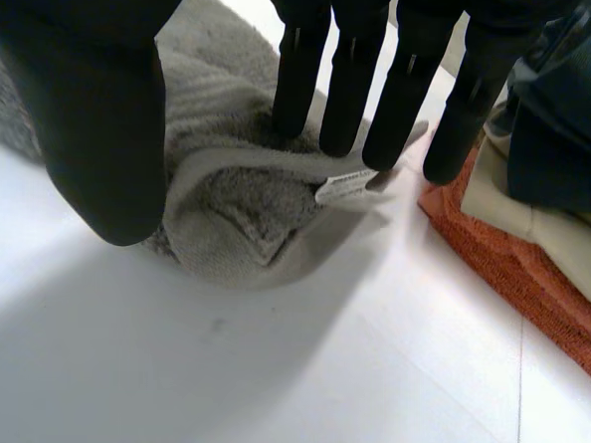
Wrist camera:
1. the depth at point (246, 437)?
The depth is 4.6 inches.
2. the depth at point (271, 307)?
The depth is 6.0 inches.
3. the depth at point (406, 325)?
The depth is 7.3 inches.
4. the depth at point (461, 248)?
The depth is 9.5 inches.
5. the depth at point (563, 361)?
The depth is 9.3 inches.
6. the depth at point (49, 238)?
The depth is 4.9 inches.
